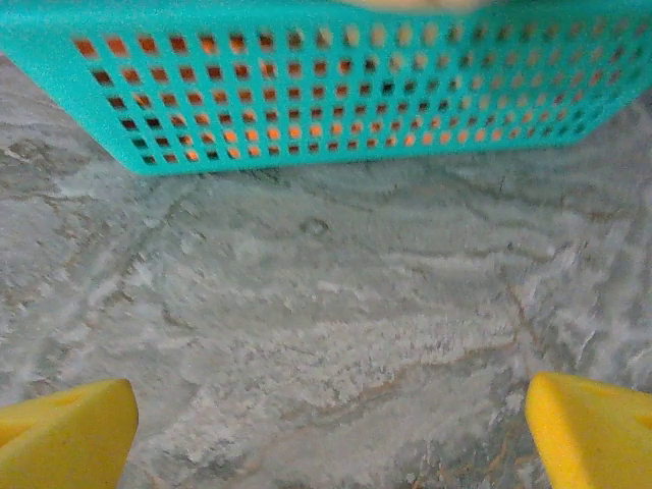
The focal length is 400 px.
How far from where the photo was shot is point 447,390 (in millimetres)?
162

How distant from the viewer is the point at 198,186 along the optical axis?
0.721 feet

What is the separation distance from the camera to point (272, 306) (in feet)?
0.592

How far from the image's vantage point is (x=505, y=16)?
0.149m

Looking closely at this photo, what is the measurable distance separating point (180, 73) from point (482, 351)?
16.9 cm

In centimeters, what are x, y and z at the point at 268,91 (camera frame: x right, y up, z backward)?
(-2.6, 6.7, -17.3)

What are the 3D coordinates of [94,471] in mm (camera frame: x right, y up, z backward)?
(-47, -45, -79)

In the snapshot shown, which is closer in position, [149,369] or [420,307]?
[149,369]

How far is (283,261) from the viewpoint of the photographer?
19.5cm

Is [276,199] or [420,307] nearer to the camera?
[420,307]

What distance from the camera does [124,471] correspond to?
140mm

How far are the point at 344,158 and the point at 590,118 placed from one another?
0.143 metres

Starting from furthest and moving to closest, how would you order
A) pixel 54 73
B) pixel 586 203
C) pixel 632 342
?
pixel 586 203
pixel 632 342
pixel 54 73

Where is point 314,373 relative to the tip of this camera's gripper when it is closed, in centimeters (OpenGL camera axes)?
(-0.6, -1.8, -7.0)

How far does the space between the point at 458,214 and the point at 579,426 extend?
0.498 feet

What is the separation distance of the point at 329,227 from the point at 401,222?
39 millimetres

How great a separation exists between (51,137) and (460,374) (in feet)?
0.860

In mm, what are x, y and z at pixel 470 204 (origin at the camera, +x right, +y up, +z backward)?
(80, 23, -222)

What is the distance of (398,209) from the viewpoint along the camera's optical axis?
21.7 cm

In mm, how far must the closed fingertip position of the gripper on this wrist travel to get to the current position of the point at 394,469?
73

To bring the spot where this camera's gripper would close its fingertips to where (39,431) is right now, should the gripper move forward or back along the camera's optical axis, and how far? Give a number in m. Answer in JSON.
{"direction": "back", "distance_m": 0.026}

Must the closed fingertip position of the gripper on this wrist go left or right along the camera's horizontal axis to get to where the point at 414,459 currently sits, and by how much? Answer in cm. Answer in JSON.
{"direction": "right", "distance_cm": 3.1}

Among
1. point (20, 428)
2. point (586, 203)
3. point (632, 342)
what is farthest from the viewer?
point (586, 203)

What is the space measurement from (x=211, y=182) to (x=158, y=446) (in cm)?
13.3

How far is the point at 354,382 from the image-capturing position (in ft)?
0.533

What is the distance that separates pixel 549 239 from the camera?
21.0cm

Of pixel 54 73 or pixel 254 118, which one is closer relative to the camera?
pixel 54 73
